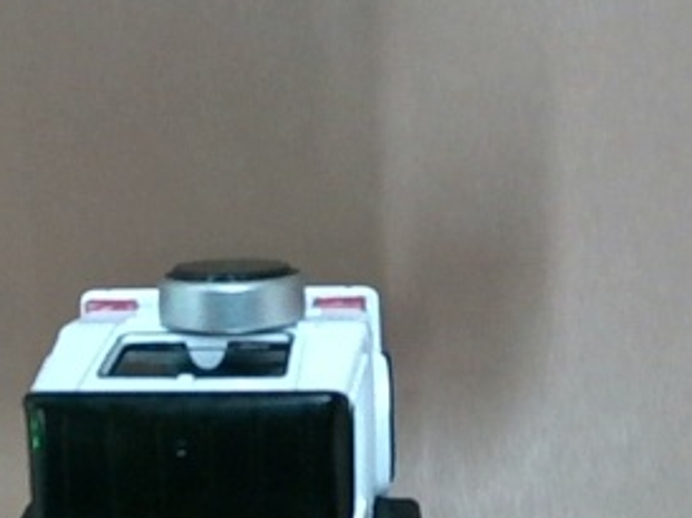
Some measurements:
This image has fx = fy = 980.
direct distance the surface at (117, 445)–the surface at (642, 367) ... 9.4cm
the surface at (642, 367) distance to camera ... 17.5cm
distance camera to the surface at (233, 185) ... 17.0cm
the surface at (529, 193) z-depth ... 17.0cm
